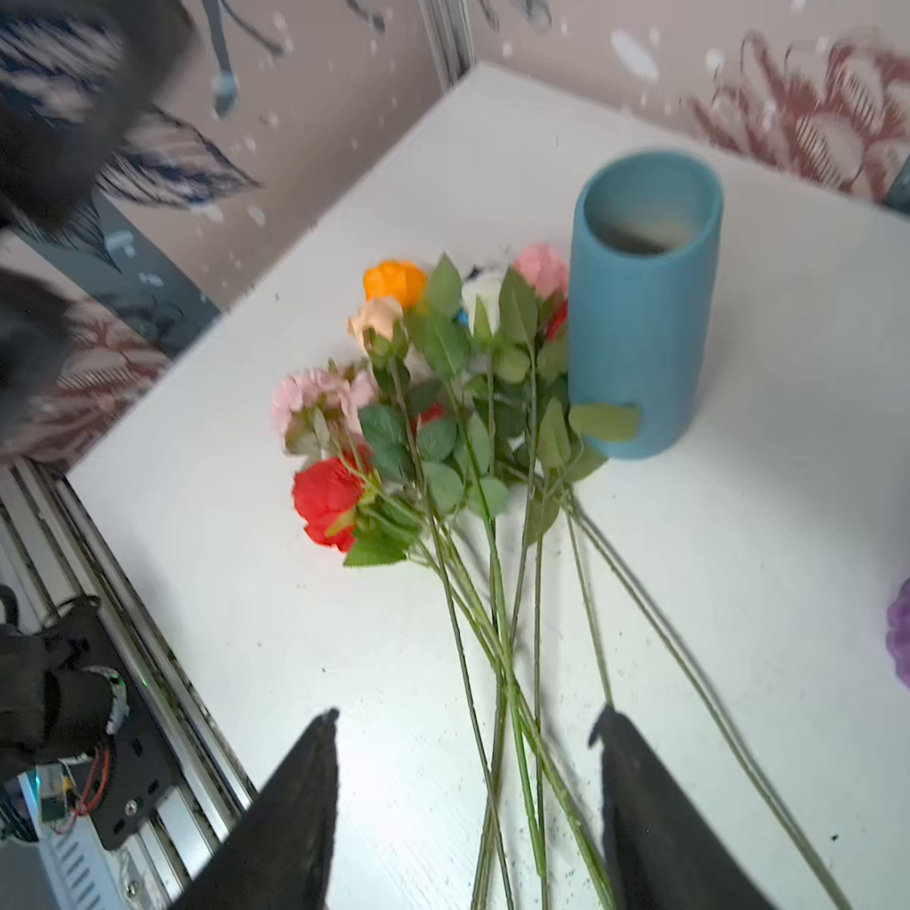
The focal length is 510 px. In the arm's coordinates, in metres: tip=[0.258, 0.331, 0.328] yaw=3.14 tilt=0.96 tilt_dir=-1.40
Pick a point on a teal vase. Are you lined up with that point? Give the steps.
Teal vase: pixel (651, 203)
Spot straight below the gripper: (571, 727)
Offset right in the picture ≈ 0.081 m
Offset up in the picture ≈ 0.245 m
Picture right, in the arm's axes = (cos(yaw), sin(yaw)) = (cos(3.14), sin(3.14)) = (-1.000, 0.002)
Picture up, in the arm's axes = (-sin(yaw), cos(yaw)) = (-0.002, -1.000)
Move = offset right × picture right + offset up × picture up = 0.081 × (-1.000, 0.002) + 0.245 × (-0.002, -1.000) = (-0.081, -0.245) m
New position = tip + move = (0.258, 0.331) + (-0.081, -0.245) = (0.177, 0.086) m
Distance to move = √((-0.081)² + (-0.245)²) = 0.258 m
Lined up (within 0.02 m)? 0.258 ≥ 0.02, so no
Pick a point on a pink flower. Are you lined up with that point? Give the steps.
Pink flower: pixel (541, 263)
Spot straight below the gripper: (571, 727)
Offset right in the picture ≈ 0.011 m (measured parallel to the ground, though from here the point appears left of the landing spot)
Offset up in the picture ≈ 0.328 m
Picture right, in the arm's axes = (cos(yaw), sin(yaw)) = (cos(3.14), sin(3.14)) = (-1.000, 0.002)
Picture up, in the arm's axes = (-sin(yaw), cos(yaw)) = (-0.002, -1.000)
Move = offset right × picture right + offset up × picture up = 0.011 × (-1.000, 0.002) + 0.328 × (-0.002, -1.000) = (-0.012, -0.328) m
New position = tip + move = (0.258, 0.331) + (-0.012, -0.328) = (0.246, 0.003) m
Distance to move = √((-0.012)² + (-0.328)²) = 0.328 m
Lined up (within 0.02 m)? 0.328 ≥ 0.02, so no
